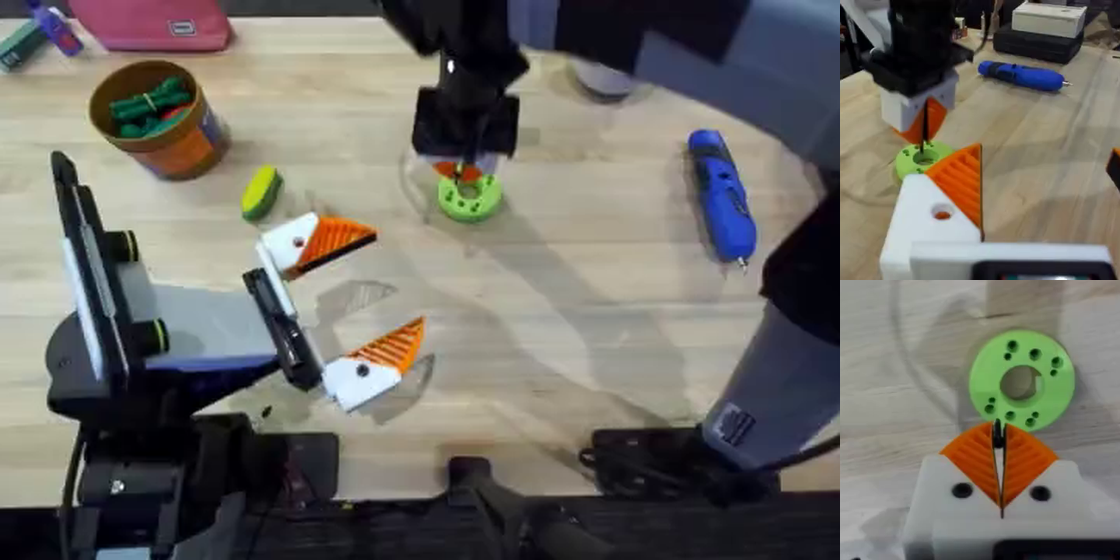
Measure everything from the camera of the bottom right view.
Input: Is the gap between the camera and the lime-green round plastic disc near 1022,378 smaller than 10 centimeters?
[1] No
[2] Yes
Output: [1] No
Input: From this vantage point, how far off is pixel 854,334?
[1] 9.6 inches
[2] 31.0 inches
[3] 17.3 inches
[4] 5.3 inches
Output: [1] 9.6 inches
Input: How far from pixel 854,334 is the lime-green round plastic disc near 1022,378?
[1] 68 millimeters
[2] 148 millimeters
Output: [2] 148 millimeters
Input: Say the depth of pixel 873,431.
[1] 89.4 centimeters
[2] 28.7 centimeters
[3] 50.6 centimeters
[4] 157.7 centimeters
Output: [2] 28.7 centimeters
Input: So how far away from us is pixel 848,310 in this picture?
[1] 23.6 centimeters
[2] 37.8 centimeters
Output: [1] 23.6 centimeters
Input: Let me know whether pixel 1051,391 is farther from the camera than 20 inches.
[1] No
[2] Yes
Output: [1] No
